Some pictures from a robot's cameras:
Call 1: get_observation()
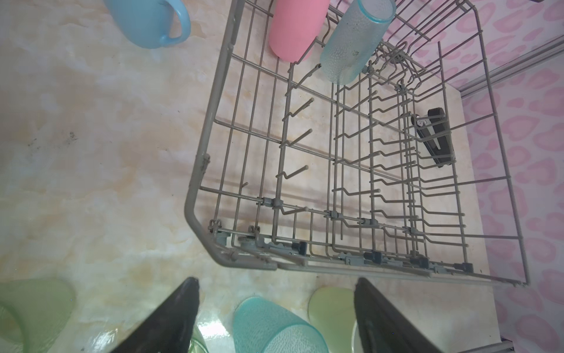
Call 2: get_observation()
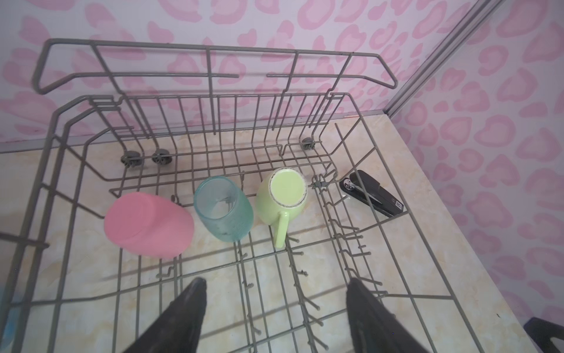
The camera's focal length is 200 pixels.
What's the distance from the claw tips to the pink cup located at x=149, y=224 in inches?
about 8.0 inches
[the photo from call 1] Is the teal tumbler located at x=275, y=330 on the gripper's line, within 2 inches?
nope
